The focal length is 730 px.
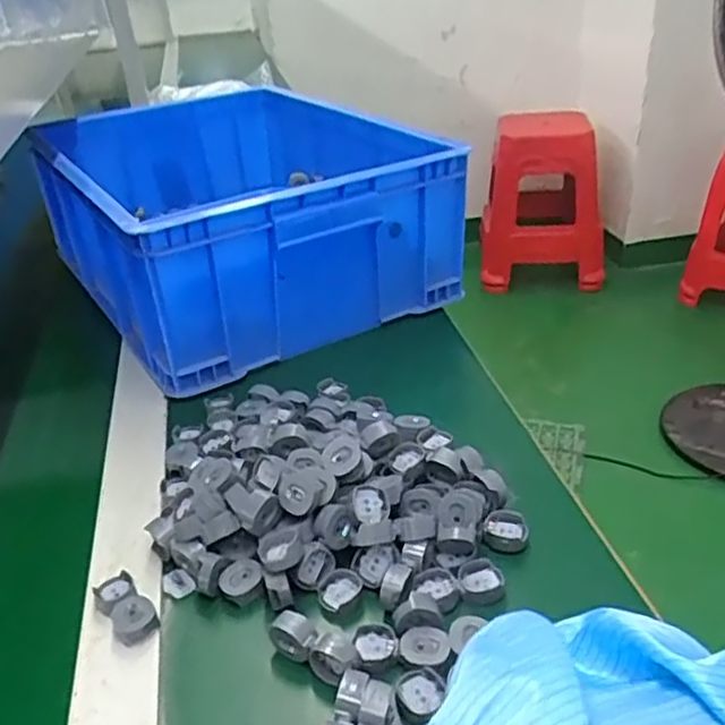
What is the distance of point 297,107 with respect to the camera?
961 mm

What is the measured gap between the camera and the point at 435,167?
2.302 ft

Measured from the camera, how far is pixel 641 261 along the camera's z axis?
7.959ft

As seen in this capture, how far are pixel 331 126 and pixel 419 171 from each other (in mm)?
259

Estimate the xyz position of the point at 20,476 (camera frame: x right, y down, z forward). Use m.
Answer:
(-0.280, 0.093, 0.601)

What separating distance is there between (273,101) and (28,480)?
0.631 meters

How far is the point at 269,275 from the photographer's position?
664 mm

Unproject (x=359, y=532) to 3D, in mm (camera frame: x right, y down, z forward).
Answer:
(-2, 108, 466)

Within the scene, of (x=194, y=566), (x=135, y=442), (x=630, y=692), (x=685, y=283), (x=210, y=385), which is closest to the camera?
(x=630, y=692)

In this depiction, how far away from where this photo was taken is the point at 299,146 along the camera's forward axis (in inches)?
38.34

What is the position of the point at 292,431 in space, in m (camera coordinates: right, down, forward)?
(-0.052, 0.051, 0.551)

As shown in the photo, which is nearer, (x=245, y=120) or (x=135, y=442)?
(x=135, y=442)

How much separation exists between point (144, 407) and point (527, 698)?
0.453m

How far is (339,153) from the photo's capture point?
36.12 inches

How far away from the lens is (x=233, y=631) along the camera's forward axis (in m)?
0.455

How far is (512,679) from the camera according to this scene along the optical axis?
12.38 inches

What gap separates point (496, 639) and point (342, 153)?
2.277ft

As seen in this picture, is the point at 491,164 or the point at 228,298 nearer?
the point at 228,298

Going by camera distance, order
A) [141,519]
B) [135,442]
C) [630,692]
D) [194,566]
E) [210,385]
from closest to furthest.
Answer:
[630,692], [194,566], [141,519], [135,442], [210,385]

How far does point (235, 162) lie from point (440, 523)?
711 millimetres

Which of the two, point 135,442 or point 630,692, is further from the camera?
point 135,442

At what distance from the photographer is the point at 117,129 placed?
97.6 cm

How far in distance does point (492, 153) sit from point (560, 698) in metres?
2.102
